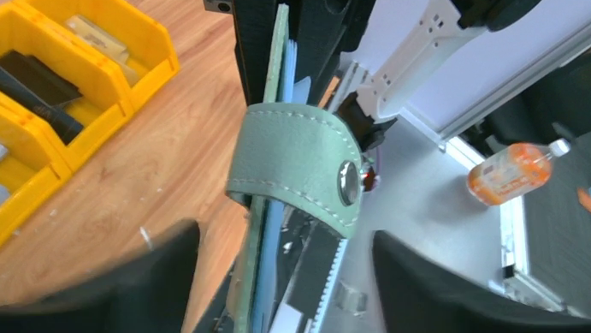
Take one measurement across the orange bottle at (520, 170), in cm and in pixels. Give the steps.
Actual size ≈ 10.7 cm
Edge pixels: (508, 146), (530, 190)
Size in pixels = √((530 − 508)² + (190 − 146)²) = 49 px
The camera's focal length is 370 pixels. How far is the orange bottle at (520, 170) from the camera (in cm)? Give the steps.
Depth = focal length × actual size ÷ size in pixels = 370 × 10.7 ÷ 49 = 80.8 cm
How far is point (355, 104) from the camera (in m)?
0.59
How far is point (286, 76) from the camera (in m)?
0.13
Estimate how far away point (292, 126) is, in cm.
10.1
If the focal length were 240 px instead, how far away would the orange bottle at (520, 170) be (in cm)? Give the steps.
Depth = focal length × actual size ÷ size in pixels = 240 × 10.7 ÷ 49 = 52.4 cm
